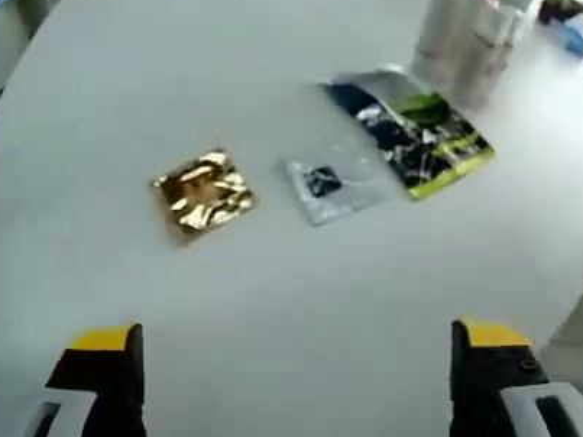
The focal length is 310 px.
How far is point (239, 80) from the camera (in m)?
0.293
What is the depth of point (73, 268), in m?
0.177
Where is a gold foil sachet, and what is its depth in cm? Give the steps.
Pixel: (204, 193)
Edges: (168, 212), (240, 175)
Span in the image = sqrt((240 - 168)^2 + (212 - 175)^2) = 81 px
Real span ≈ 6.0 cm
Depth = focal length * real span / span in the image = 310 * 6.0 / 81 = 23.0 cm
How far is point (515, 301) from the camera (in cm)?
17.1
